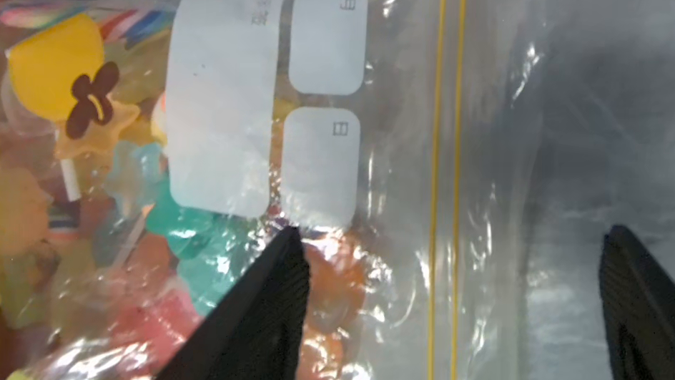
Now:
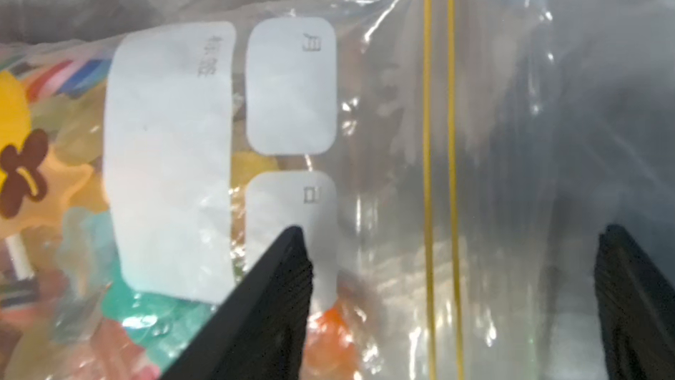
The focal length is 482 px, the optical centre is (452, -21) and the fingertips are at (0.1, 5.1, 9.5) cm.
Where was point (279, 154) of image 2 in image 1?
[315, 93]
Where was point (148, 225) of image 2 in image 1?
[198, 148]
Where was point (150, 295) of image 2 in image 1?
[194, 211]
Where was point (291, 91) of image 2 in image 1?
[328, 41]
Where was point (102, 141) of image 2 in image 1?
[164, 76]
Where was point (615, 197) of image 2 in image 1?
[589, 145]
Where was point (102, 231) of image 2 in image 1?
[149, 160]
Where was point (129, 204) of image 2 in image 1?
[182, 131]
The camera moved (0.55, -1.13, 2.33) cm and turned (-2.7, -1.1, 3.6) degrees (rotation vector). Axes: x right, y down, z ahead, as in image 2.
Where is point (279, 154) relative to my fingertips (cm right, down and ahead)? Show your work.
In image 1: (315, 93)
Lens distortion: small
Corrected for the turn = (315, 93) rotated by (2.7, 1.1, -3.6) degrees = (333, 77)
Disparity in y = 77 - 154 = -77 px
Pixels from centre = 77 - (-21) = 98 px
Depth = (focal length · move down - pixels from centre · move ahead) / disparity = (482 · (-1.13) - 98 · 2.33) / (-77) = (-544.66 - 228.34) / (-77) = -773 / (-77) = 10.0 cm
Right of the camera ≈ -3.6 cm
Down from the camera ≈ 3.4 cm
From the fingertips = (right, down, depth) - fingertips = (-3.6, 3.4, 10.0) - (0.1, 5.1, 9.5) = (-3.7, -1.7, 0.5) cm
Is that point where the fingertips would close? maybe
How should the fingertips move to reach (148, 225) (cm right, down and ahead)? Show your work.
In image 1: (198, 148)
Lens distortion: small
Corrected for the turn = (198, 148) rotated by (2.7, 1.1, -3.6) degrees = (224, 136)
Disparity in y = 136 - 225 = -89 px
Pixels from centre = 136 - (-21) = 157 px
Depth = (focal length · move down - pixels from centre · move ahead) / disparity = (482 · (-1.13) - 157 · 2.33) / (-89) = (-544.66 - 365.81) / (-89) = -910.47 / (-89) = 10.2 cm
Right of the camera ≈ -6.5 cm
Down from the camera ≈ 4.9 cm
From the fingertips = (right, down, depth) - fingertips = (-6.5, 4.9, 10.2) - (0.1, 5.1, 9.5) = (-6.6, -0.2, 0.7) cm
Is that point where the fingertips would close? no
